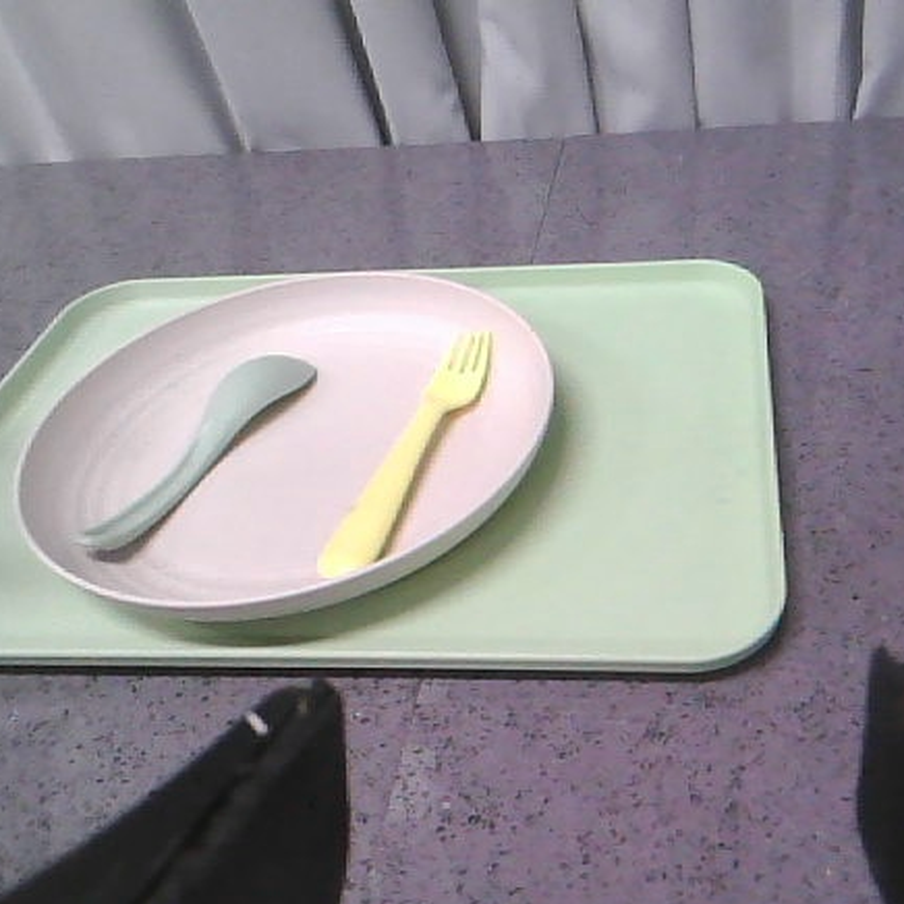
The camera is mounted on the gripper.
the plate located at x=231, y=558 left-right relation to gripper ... left
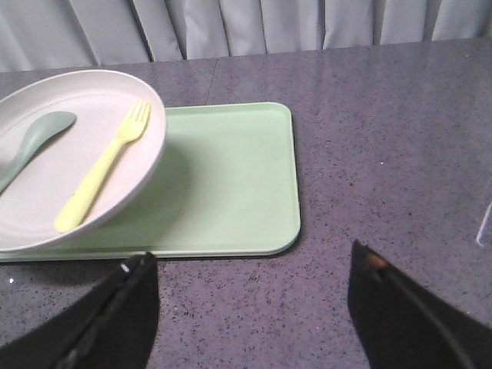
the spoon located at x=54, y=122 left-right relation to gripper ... left
